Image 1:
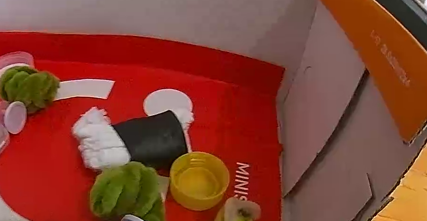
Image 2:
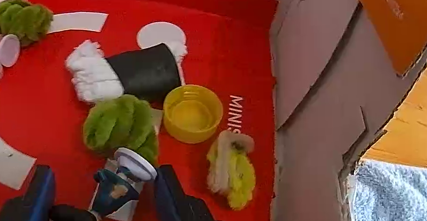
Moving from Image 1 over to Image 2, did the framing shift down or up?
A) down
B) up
A
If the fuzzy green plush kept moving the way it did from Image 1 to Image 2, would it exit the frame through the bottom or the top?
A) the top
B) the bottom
A
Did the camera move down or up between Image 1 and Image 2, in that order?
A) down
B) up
A
